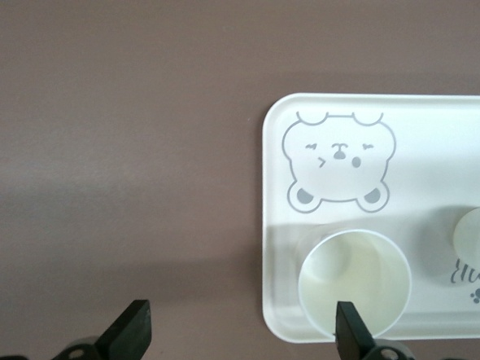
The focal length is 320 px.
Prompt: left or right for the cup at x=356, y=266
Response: right

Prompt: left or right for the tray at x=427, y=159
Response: right

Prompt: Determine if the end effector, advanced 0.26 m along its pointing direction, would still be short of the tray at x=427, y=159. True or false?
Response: False

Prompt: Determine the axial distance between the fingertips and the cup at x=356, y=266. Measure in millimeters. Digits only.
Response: 126

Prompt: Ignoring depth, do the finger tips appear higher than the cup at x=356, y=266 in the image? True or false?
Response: False

